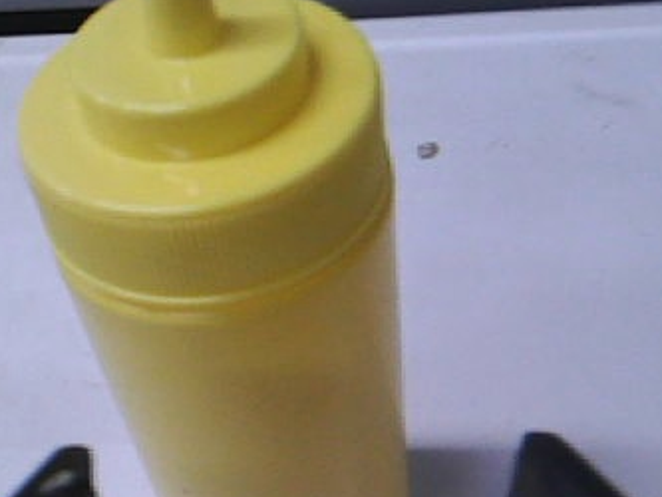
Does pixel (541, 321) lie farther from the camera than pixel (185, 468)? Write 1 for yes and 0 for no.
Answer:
1
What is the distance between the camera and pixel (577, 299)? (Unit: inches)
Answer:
Approximately 13.1 inches
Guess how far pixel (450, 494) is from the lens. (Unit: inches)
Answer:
Approximately 11.4 inches
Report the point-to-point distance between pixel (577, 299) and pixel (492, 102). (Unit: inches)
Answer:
Approximately 4.3 inches
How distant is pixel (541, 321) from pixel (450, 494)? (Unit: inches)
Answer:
Approximately 2.8 inches
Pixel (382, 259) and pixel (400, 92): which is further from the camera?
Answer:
Pixel (400, 92)
